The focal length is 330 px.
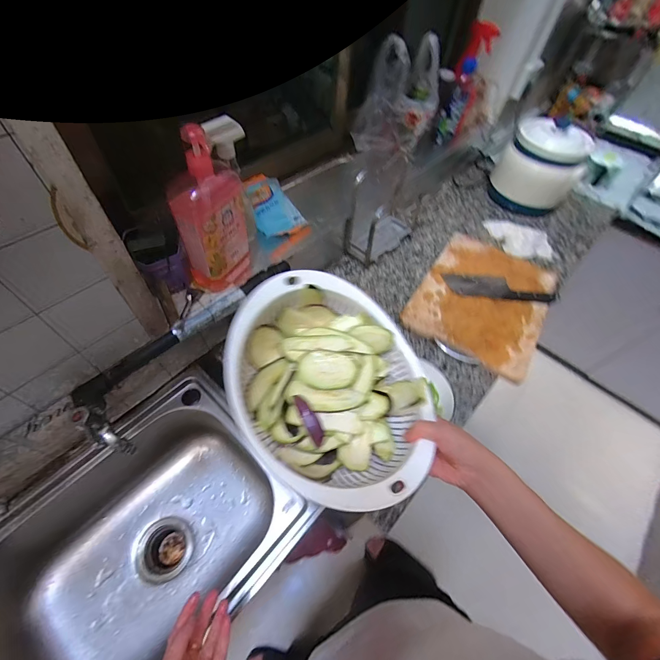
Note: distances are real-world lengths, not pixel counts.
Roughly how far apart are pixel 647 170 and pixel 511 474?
5.002 ft

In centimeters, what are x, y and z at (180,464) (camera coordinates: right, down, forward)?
(-33.0, 29.7, 71.8)

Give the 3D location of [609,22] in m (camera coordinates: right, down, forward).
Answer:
(0.893, -0.982, 1.038)

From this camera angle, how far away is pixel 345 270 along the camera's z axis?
847 mm

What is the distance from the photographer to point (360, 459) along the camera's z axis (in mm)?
384

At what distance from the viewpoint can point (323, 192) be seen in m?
0.841

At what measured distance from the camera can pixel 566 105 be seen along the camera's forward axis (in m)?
1.289

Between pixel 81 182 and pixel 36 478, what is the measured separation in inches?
19.28

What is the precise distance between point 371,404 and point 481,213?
88.5 centimetres

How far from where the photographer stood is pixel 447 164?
3.484 ft

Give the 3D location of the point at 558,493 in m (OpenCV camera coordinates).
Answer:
(0.931, 0.668, 1.326)

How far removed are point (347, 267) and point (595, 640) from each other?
741 millimetres

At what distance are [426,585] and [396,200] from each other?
3.897 feet

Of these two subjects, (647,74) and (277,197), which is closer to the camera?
(277,197)

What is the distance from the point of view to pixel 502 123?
1110 millimetres

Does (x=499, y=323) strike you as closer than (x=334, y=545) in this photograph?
Yes

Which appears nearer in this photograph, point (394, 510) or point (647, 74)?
point (394, 510)

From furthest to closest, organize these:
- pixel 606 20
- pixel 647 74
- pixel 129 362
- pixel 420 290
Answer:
pixel 647 74 → pixel 606 20 → pixel 420 290 → pixel 129 362

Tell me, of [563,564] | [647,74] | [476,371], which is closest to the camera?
[563,564]

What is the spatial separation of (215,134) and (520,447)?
154.3 cm

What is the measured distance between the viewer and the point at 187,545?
65.0 cm

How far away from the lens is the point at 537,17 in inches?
34.96

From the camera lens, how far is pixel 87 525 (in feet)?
2.048
